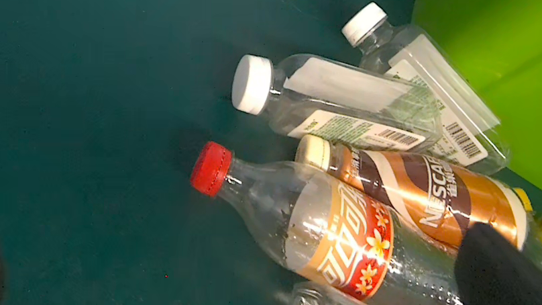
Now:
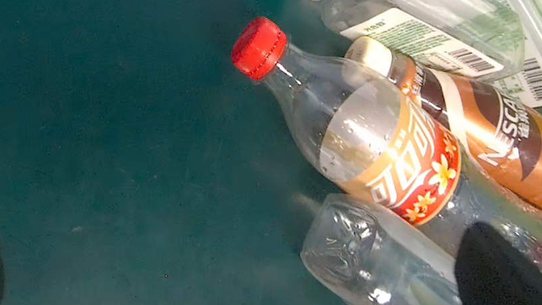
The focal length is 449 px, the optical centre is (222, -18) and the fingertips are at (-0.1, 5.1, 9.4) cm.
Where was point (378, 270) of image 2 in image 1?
out of view
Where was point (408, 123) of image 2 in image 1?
[340, 208]
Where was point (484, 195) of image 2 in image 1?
[421, 258]
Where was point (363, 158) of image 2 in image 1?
[310, 246]
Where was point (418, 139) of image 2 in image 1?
[350, 220]
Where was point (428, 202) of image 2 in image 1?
[371, 274]
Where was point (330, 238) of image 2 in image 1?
out of view
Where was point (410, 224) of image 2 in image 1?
[358, 298]
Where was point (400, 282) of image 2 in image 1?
out of view
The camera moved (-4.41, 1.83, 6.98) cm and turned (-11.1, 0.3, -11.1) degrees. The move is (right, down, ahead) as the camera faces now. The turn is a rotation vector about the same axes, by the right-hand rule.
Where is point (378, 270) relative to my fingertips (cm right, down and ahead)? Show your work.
Same point in image 1: out of view, so can't triangulate
Depth by eye ≈ 20.2 cm
Right of the camera ≈ 7.0 cm
Down from the camera ≈ 12.0 cm
From the fingertips = (right, down, depth) − fingertips = (7.0, 12.0, 20.2) − (-0.1, 5.1, 9.4) = (7.1, 6.9, 10.8) cm
Is that point where the fingertips would close? no
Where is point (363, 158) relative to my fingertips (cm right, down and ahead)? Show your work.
Same point in image 1: (310, 246)
Lens distortion: small
Corrected for the turn = (310, 246) rotated by (11.1, -0.3, 11.1) degrees = (260, 150)
Disparity in x = 260 − 363 = -103 px
Pixels from centre = 260 − 222 = 38 px
Depth = (focal length × move right − pixels from centre × move ahead) ÷ disparity = (449 × (-4.41) − 38 × 6.98) ÷ (-103) = (-1980.09 − 265.24) ÷ (-103) = -2245.33 ÷ (-103) = 21.8 cm
Right of the camera ≈ 6.8 cm
Down from the camera ≈ 7.8 cm
From the fingertips = (right, down, depth) − fingertips = (6.8, 7.8, 21.8) − (-0.1, 5.1, 9.4) = (6.9, 2.7, 12.4) cm
Is that point where the fingertips would close? no
